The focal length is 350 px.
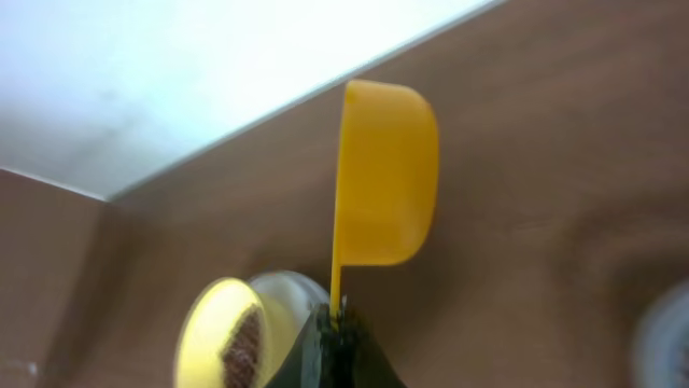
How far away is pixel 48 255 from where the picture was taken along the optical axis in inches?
33.05

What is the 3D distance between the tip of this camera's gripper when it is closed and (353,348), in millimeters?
26

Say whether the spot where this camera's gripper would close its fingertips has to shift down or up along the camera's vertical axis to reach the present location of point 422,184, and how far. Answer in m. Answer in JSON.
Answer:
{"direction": "up", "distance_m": 0.037}

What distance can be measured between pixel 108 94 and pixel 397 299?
54.4cm

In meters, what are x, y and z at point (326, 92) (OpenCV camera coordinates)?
(-0.020, -0.137, 0.474)

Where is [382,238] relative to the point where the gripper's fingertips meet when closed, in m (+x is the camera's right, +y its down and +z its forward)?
(0.012, -0.022, 0.006)

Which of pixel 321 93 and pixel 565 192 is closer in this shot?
pixel 565 192

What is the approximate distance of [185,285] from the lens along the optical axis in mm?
522

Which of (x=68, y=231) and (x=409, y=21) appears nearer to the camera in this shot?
(x=409, y=21)

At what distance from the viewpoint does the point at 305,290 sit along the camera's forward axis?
0.31 metres

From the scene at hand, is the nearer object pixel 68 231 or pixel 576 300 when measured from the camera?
pixel 576 300

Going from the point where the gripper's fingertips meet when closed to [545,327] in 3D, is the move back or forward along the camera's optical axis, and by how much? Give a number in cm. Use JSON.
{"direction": "forward", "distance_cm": 12.4}

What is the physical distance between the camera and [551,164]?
0.834ft

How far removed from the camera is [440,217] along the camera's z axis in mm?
295

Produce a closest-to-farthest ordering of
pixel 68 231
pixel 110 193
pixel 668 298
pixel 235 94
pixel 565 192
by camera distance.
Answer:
pixel 668 298 → pixel 565 192 → pixel 235 94 → pixel 68 231 → pixel 110 193

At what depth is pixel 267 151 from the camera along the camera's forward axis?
1.687 ft

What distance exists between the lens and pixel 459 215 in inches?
11.24

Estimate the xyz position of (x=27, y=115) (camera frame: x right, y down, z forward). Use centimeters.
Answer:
(-56.4, -13.9, 62.2)

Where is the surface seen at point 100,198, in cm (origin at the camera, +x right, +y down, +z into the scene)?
(-66.2, 1.5, 95.4)

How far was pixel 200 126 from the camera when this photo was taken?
60.7 centimetres

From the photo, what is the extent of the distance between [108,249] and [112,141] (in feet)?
0.91

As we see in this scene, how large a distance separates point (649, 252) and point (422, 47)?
28.5 cm

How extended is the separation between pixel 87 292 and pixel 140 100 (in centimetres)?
50.2

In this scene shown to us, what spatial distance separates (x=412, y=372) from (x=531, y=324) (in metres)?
0.09

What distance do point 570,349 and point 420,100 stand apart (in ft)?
0.63

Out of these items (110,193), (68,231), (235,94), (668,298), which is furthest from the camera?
(110,193)

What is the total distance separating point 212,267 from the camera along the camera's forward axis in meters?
0.49
